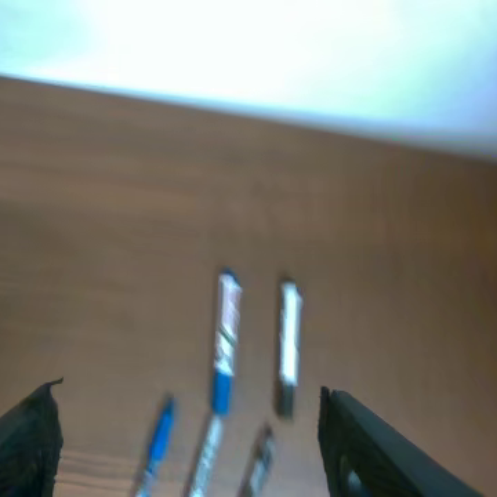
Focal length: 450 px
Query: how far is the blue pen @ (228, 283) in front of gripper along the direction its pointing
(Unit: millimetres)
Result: 340 millimetres
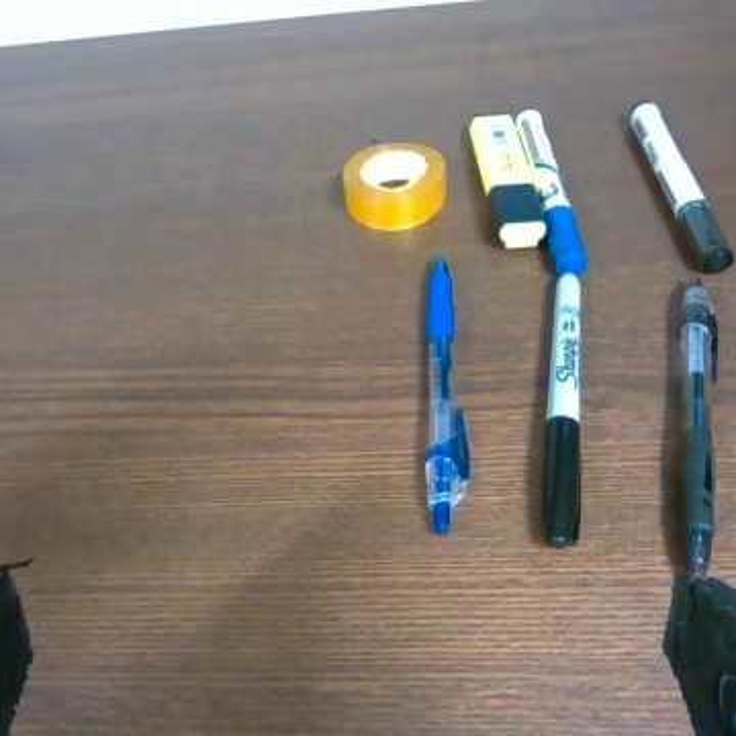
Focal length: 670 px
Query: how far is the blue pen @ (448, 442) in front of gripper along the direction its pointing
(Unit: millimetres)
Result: 143 millimetres
